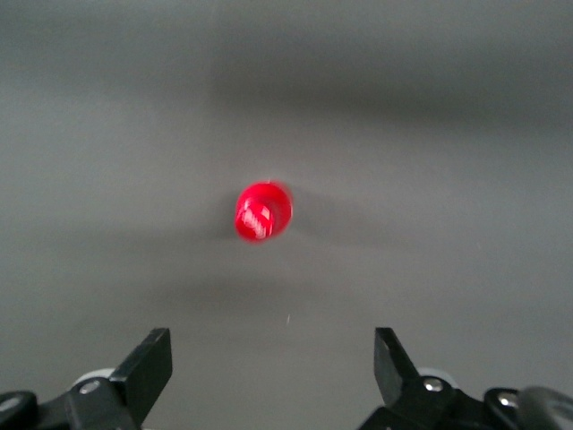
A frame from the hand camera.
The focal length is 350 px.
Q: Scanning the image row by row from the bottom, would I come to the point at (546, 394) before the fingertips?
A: Yes.
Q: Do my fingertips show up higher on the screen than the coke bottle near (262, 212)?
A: No.
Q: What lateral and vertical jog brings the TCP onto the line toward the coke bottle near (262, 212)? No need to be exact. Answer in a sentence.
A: Aiming the tool tip at the coke bottle near (262, 212) without moving forward requires 1 cm left and 4 cm up.
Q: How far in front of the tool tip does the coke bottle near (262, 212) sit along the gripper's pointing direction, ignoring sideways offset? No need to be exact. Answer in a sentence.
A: The fingertips would come level with the coke bottle near (262, 212) after a forward move of 13 cm.
